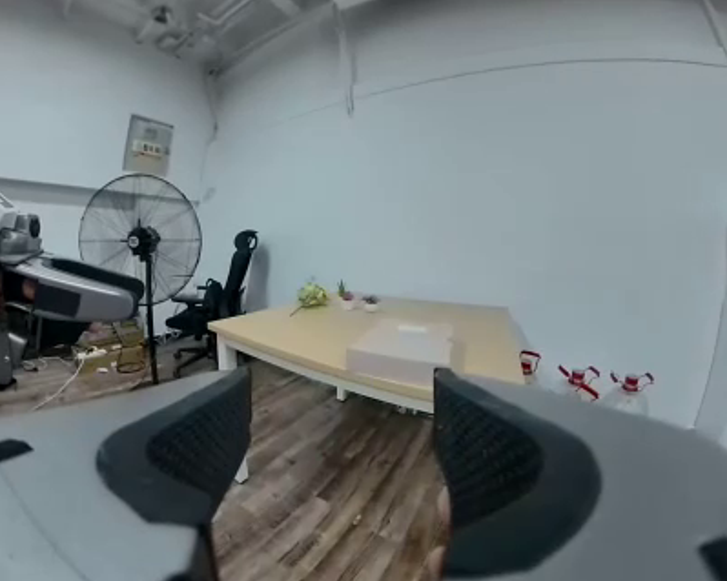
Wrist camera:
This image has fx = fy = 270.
Looking at this photo, is the spot at pixel (x=266, y=421) farther from the camera than the box at (x=401, y=348)?
yes

Let me check the distance from the spot at pixel (x=418, y=279) to the spot at pixel (x=352, y=57).
about 1.72 m

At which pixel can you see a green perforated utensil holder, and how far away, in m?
not in frame

